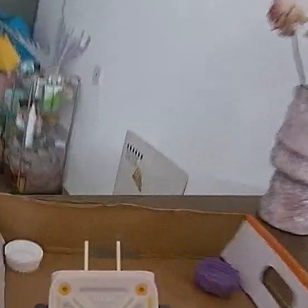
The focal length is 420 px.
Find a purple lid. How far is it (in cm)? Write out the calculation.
Location: (215, 277)
Edges: (196, 266), (240, 290)
Apparent span = sqrt((240 - 196)**2 + (290 - 266)**2) = 50 px
Real span ~ 5.9 cm
Depth = focal length * real span / apparent span = 420 * 5.9 / 50 = 49.6 cm
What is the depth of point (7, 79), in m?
2.363
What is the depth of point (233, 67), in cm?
112.3
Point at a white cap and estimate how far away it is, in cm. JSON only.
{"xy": [23, 256], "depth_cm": 43.8}
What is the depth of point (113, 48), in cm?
175.7
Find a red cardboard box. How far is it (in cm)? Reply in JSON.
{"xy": [297, 287], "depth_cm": 41.3}
